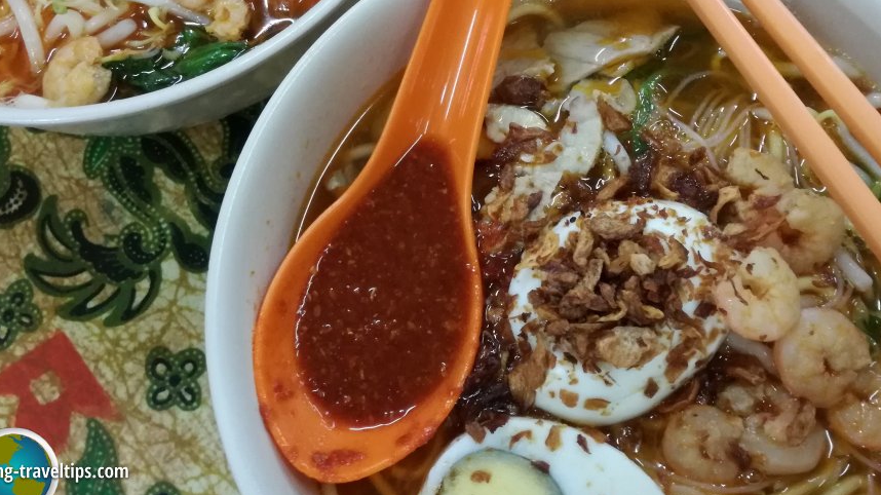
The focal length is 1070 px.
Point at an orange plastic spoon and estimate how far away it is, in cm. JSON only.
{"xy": [385, 279], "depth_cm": 21.4}
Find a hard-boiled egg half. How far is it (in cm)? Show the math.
Pixel: (668, 335)
Edges: (558, 415), (701, 212)
Apparent size = √((701 - 558)² + (415 - 212)²) = 248 px
Physical size ≈ 4.9 cm
Depth = focal length · physical size / apparent size = 1070 · 4.9 / 248 = 21.1 cm
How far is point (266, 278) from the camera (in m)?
0.214
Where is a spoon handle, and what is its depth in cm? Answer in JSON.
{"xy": [470, 11], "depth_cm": 22.5}
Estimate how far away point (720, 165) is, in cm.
23.4
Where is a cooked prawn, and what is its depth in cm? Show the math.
Pixel: (775, 428)
Edges: (728, 384), (816, 466)
Apparent size = √((816 - 728)² + (466 - 384)²) = 120 px
Physical size ≈ 2.3 cm
Depth = focal length · physical size / apparent size = 1070 · 2.3 / 120 = 20.5 cm
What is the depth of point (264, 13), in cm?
24.9
